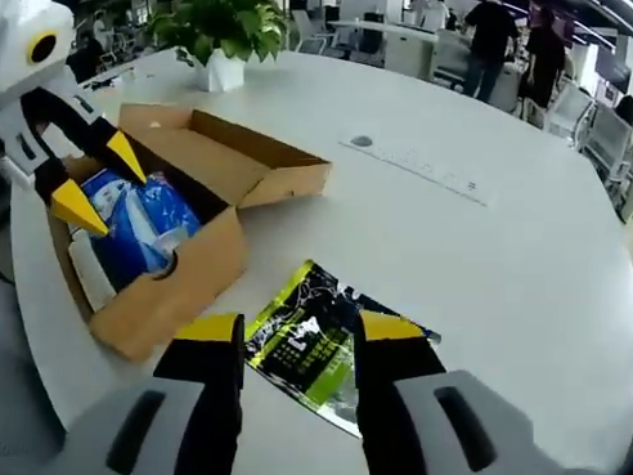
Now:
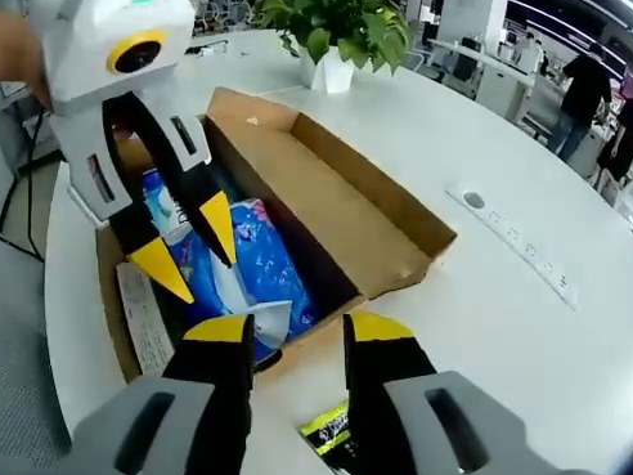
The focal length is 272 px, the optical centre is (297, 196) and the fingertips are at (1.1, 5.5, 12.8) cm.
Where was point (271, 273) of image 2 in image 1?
[175, 218]
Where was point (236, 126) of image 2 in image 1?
[141, 130]
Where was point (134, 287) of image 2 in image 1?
[82, 257]
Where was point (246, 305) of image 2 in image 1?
[156, 237]
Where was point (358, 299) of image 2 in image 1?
[228, 209]
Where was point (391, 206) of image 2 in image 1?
[271, 157]
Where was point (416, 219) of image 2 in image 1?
[294, 161]
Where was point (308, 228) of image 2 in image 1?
[200, 182]
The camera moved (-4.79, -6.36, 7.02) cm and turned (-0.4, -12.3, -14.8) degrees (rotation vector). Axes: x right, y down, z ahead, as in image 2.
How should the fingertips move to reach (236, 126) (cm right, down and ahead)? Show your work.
Same point in image 1: (141, 130)
Lens distortion: too large to triangulate
Depth by eye ≈ 33.5 cm
Right of the camera ≈ -7.9 cm
Down from the camera ≈ -8.9 cm
Offset = (right, down, depth) − fingertips = (-7.9, -8.9, 33.5) − (1.1, 5.5, 12.8) = (-9.0, -14.4, 20.7) cm
Between the fingers? no
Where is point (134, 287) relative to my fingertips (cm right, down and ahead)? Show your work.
Same point in image 1: (82, 257)
Lens distortion: too large to triangulate
Depth by eye ≈ 17.0 cm
Right of the camera ≈ -12.3 cm
Down from the camera ≈ 6.9 cm
Offset = (right, down, depth) − fingertips = (-12.3, 6.9, 17.0) − (1.1, 5.5, 12.8) = (-13.4, 1.4, 4.2) cm
Between the fingers? no
